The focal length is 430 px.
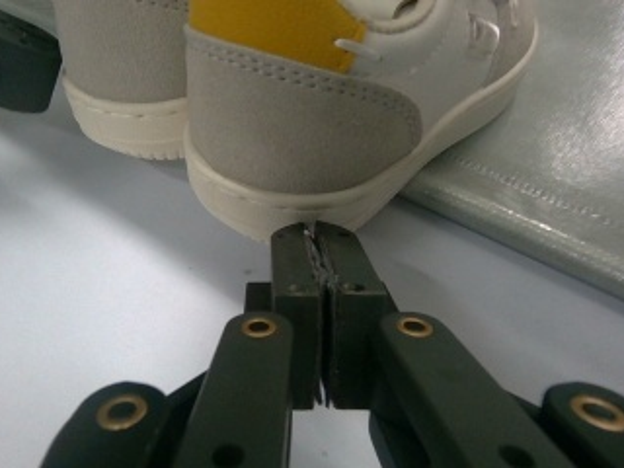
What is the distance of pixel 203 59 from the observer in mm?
99

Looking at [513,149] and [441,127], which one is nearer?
[441,127]

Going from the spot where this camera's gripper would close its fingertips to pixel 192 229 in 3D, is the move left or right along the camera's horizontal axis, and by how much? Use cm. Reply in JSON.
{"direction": "left", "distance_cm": 4.1}

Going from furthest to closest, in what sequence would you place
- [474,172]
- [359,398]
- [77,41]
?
[474,172]
[77,41]
[359,398]

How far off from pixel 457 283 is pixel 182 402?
0.317 feet

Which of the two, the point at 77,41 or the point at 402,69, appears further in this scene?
the point at 77,41

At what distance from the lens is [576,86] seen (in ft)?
0.579

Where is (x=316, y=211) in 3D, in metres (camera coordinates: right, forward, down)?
(0.001, 0.098, -0.005)

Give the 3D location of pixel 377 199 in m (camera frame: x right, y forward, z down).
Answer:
(0.016, 0.106, -0.008)

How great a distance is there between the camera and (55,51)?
12.8cm

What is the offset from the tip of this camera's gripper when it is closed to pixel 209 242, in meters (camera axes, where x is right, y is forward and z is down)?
(-0.034, 0.030, -0.003)

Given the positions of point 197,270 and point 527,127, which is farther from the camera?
point 527,127

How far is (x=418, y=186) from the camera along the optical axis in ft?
0.483

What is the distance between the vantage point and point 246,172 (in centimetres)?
9.4

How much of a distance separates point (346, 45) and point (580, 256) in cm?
9.4

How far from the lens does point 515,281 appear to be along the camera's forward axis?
13.2 cm

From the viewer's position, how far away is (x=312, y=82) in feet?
0.311

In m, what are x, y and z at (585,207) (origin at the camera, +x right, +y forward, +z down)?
(0.088, 0.144, -0.009)

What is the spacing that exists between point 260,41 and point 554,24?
171 mm

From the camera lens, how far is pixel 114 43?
11.4 cm

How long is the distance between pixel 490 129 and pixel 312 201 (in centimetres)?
10.1

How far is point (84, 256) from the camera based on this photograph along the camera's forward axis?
0.141 m

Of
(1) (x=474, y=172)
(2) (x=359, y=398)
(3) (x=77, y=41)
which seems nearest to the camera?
(2) (x=359, y=398)

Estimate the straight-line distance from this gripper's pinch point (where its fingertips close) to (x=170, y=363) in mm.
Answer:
51

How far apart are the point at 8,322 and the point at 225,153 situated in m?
0.098

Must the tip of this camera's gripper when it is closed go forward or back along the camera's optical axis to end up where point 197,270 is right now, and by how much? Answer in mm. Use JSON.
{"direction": "forward", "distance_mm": 24}

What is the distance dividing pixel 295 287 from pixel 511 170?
11.1cm
